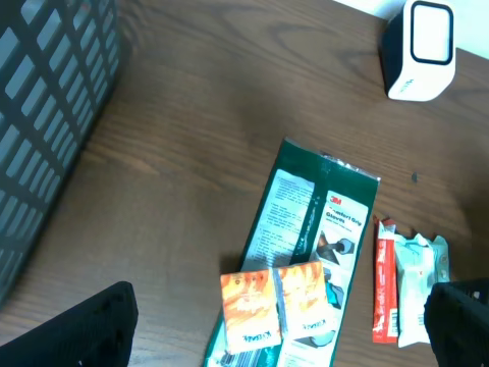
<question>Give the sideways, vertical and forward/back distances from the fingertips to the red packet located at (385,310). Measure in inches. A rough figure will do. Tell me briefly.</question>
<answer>Roughly 5 in right, 9 in down and 9 in forward.</answer>
